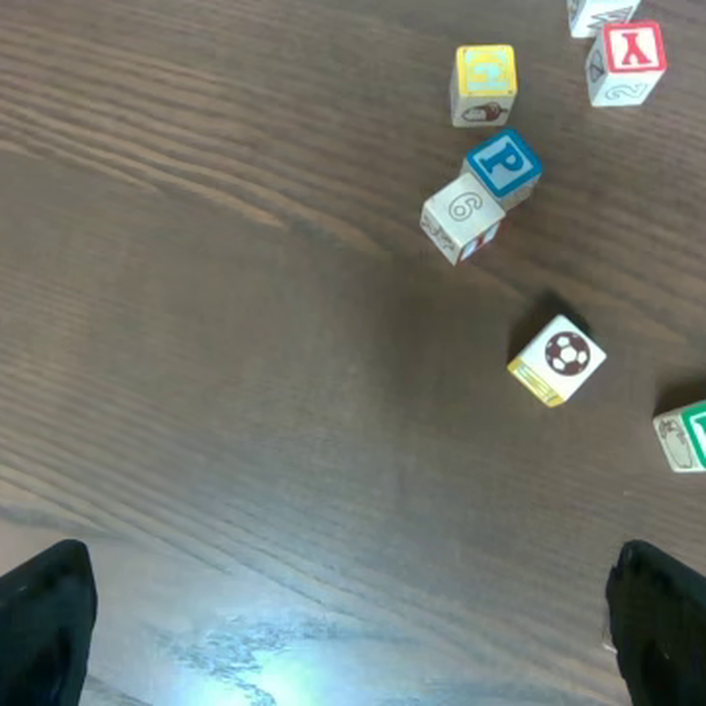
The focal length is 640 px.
> After rotating the photo 90 degrees clockwise, is the green-lettered cube at (x=705, y=432) lower or higher than the yellow-topped cube at (x=483, y=81)?
A: higher B: lower
B: lower
> If the gripper sweeps from the far right of the camera view to the far left, does it pass the yellow-topped cube at (x=483, y=81) after or before passing its current position?
A: before B: after
A: before
> Which side of the green-lettered cube at (x=705, y=432) is the midpoint between the green-lettered cube at (x=705, y=432) and the blue-lettered cube at (x=504, y=163), left or right?
A: right B: left
B: left
> If the gripper slid straight sideways into the blue-lettered cube at (x=504, y=163), which side of the blue-lettered cube at (x=504, y=163), as the camera sees it, would not take the hit, right or left?
A: left B: right
B: right
